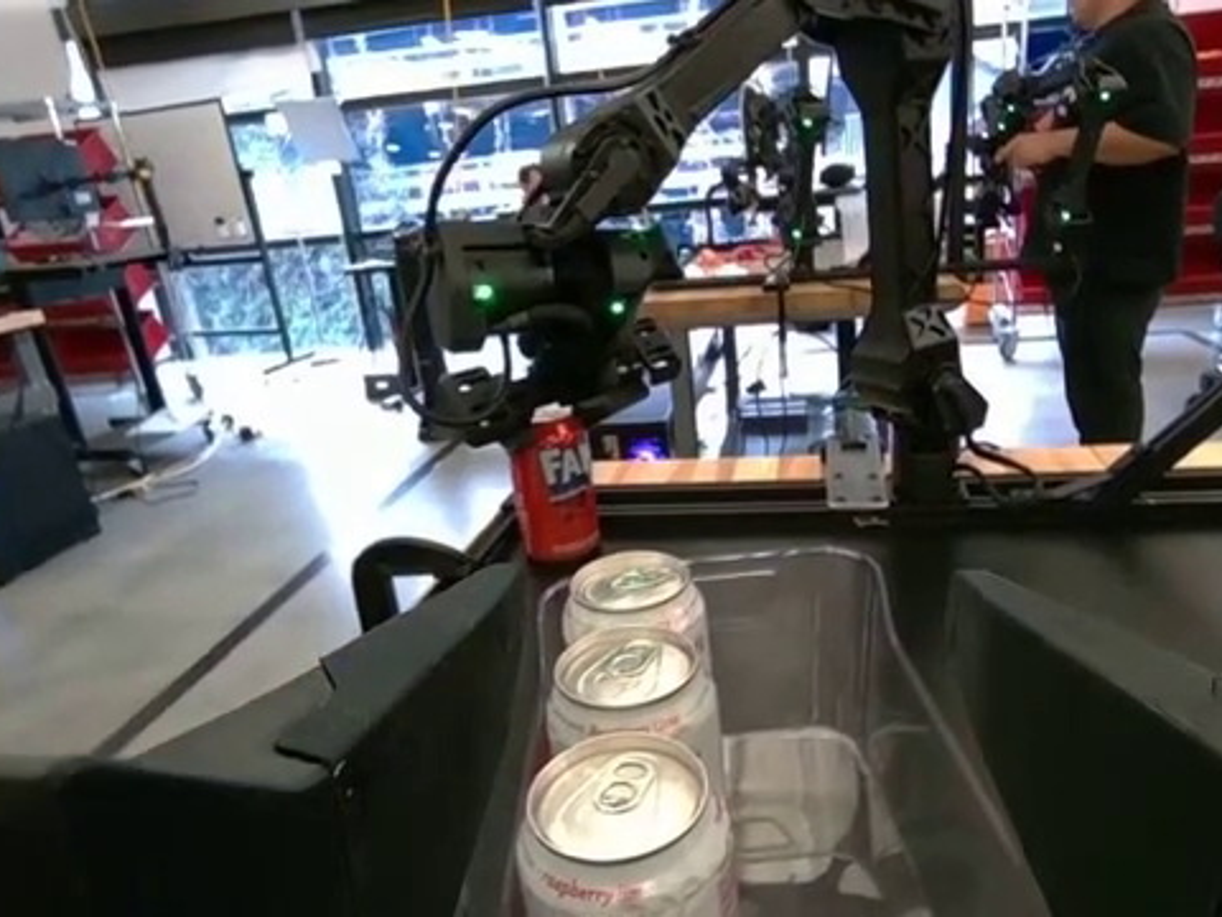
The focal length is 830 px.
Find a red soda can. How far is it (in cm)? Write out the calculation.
Position in the image: (551, 467)
Edges: (516, 488), (592, 480)
Size in pixels = √((592 - 516)² + (488 - 480)²) = 76 px
Physical size ≈ 6.3 cm
Depth = focal length · physical size / size in pixels = 830 · 6.3 / 76 = 68.8 cm
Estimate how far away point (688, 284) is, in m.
2.187
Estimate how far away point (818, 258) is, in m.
2.142
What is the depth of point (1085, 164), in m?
1.865
